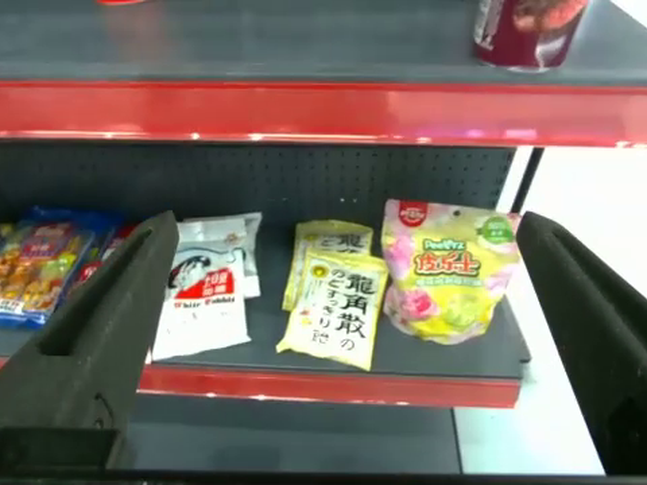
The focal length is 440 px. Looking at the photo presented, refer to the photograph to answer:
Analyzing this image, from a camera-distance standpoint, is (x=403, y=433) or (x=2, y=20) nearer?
(x=2, y=20)

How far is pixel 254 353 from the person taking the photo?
2.081ft

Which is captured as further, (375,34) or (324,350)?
(324,350)

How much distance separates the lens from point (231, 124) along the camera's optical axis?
0.314 meters

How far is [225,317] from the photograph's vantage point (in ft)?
2.145

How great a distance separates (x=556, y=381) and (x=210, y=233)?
3.272 ft

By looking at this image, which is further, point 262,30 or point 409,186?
point 409,186

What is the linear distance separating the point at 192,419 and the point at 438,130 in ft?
2.935

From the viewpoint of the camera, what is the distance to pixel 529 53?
30.3 centimetres

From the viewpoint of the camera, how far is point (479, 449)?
1.068 m

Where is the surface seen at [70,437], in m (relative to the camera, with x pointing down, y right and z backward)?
(0.028, -0.036, -0.063)

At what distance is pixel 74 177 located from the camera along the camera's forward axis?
2.515 feet

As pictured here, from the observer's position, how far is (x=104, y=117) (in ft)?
1.039

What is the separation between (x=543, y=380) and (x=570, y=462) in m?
0.202

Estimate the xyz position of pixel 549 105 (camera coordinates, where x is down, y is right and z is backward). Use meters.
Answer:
(-0.094, 0.155, -0.307)

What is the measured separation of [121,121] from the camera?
31.7 cm

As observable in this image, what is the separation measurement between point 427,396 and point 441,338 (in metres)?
0.084

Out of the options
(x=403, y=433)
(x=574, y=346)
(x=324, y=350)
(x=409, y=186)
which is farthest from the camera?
(x=403, y=433)

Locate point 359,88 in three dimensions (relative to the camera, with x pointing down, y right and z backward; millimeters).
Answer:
(-105, 25, -305)

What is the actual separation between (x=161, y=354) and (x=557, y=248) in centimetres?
61.3

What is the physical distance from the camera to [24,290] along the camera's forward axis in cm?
67.6

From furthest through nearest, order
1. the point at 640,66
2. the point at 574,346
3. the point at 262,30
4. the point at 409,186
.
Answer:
the point at 409,186, the point at 262,30, the point at 640,66, the point at 574,346

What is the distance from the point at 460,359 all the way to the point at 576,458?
67.7 centimetres
